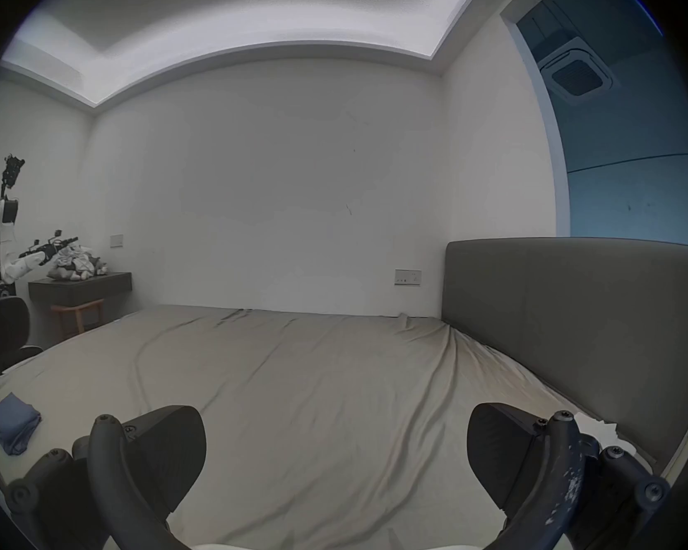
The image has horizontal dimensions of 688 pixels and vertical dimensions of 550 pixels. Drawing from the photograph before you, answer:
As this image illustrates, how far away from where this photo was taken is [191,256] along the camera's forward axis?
132.0 cm

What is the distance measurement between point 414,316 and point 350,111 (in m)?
1.409

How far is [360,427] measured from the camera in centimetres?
45.6

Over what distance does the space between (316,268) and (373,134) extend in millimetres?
932

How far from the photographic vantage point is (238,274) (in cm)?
135.8

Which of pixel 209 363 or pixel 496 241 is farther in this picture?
pixel 496 241

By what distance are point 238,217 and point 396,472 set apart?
1.442m

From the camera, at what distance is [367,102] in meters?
1.307

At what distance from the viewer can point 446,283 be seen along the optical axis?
1370mm

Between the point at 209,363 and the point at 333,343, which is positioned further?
the point at 333,343

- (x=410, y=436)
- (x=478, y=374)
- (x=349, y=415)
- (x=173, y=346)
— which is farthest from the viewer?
(x=173, y=346)

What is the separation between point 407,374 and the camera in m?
0.708

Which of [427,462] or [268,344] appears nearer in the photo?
[427,462]

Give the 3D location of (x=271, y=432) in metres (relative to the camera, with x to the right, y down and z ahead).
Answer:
(-0.157, 0.338, 0.415)

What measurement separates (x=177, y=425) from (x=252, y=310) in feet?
4.619

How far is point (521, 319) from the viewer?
719 millimetres

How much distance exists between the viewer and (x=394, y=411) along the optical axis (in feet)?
1.693

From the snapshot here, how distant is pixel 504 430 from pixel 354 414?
52.9cm

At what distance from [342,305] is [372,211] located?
60.5 cm

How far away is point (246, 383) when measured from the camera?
1.941 ft

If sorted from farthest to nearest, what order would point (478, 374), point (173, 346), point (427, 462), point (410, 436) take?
point (173, 346), point (478, 374), point (410, 436), point (427, 462)

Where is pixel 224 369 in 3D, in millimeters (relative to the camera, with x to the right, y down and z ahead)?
(-390, 301, 658)

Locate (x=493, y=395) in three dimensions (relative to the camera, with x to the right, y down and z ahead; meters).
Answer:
(0.453, 0.352, 0.548)
